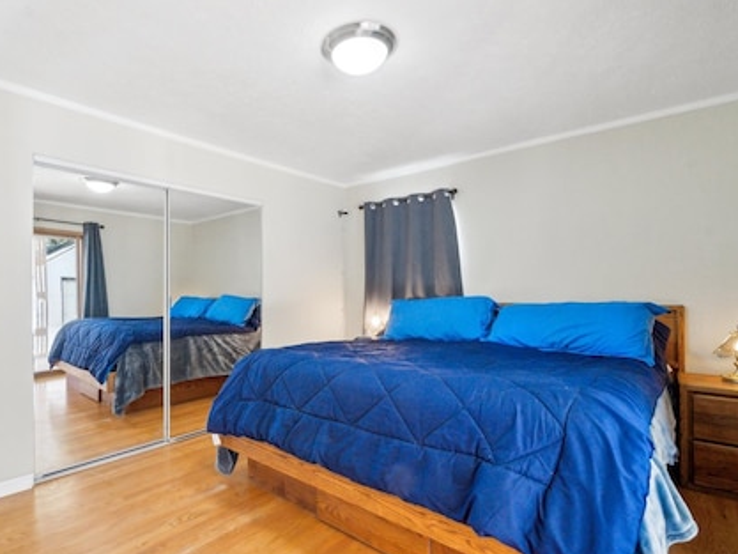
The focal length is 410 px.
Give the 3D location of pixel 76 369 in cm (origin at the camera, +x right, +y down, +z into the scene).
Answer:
(-197, 62, 253)

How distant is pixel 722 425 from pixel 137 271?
358 cm

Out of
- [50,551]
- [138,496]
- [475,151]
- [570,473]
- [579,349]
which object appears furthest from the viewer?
[475,151]

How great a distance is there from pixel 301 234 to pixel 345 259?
0.71 meters

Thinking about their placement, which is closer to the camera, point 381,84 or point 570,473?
point 570,473

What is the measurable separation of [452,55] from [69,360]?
9.46 ft

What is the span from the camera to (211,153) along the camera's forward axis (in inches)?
124

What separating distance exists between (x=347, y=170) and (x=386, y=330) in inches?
64.3

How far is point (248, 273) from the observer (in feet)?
11.5

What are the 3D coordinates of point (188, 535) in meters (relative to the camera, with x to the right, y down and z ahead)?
(-0.81, 1.15, 1.75)

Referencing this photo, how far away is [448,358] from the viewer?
7.54 ft

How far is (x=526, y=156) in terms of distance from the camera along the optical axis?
3498 millimetres

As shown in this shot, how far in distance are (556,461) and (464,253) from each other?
8.35 ft

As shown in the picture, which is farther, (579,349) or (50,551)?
(579,349)

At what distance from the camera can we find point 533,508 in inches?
52.4

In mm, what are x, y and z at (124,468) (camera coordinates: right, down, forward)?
(-1530, 1187, 2389)

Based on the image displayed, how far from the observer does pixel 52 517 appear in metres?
1.82

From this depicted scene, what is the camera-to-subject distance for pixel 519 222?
3526 mm

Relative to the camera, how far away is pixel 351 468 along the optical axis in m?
1.68

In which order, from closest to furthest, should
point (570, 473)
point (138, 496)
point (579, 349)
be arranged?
point (570, 473), point (138, 496), point (579, 349)

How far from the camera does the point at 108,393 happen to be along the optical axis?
2699 mm

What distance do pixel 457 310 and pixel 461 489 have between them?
1.83 metres
